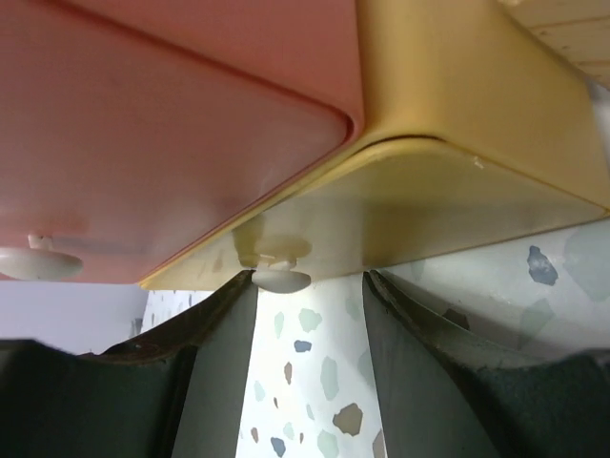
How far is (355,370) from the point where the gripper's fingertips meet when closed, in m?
0.044

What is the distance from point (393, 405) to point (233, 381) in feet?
0.145

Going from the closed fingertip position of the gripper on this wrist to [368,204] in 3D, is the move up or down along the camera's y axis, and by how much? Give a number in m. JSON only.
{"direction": "up", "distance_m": 0.024}

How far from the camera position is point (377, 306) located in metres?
0.118

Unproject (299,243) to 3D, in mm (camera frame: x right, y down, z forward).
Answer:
(-4, 2, 104)

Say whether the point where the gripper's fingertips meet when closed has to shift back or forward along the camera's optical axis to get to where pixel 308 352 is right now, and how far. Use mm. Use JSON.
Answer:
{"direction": "forward", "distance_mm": 38}

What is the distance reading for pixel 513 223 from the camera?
0.292 ft

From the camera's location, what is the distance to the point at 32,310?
52.8 cm

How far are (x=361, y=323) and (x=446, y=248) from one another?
0.189 feet

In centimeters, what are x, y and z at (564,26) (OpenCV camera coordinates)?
(4.3, -3.6, 6.4)

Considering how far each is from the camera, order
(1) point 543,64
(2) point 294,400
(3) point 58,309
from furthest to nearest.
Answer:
(3) point 58,309 > (2) point 294,400 > (1) point 543,64

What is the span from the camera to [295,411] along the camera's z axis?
189 mm

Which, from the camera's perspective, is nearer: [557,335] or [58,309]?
[557,335]

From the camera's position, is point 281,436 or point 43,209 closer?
point 43,209

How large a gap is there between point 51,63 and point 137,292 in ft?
2.009

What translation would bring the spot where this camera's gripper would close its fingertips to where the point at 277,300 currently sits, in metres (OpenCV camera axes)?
(-0.019, 0.020, 0.071)

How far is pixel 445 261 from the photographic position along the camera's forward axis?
126 millimetres

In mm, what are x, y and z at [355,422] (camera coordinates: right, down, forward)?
(18, 76, 152)

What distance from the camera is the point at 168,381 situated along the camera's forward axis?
59 mm

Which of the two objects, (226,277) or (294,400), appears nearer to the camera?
(226,277)

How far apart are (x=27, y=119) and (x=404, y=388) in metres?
0.085

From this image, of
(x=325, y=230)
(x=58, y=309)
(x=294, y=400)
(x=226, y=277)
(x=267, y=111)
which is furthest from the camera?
(x=58, y=309)

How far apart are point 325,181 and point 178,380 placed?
0.042 metres

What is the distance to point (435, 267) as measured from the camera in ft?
0.425

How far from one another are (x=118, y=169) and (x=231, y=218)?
0.028 m

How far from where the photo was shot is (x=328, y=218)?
82 millimetres

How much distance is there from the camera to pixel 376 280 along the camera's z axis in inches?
5.15
